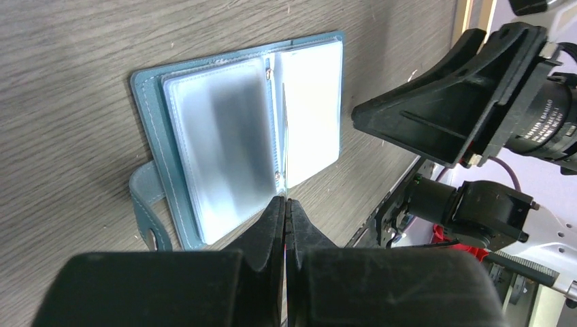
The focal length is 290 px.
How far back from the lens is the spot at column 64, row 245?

roughly 12.3 centimeters

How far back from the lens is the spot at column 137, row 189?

roughly 13.2 centimeters

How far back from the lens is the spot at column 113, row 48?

roughly 11.5 centimeters

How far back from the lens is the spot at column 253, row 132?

roughly 17.4 centimeters

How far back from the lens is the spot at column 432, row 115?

roughly 21.5 centimeters

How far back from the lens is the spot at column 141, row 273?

roughly 3.3 centimeters

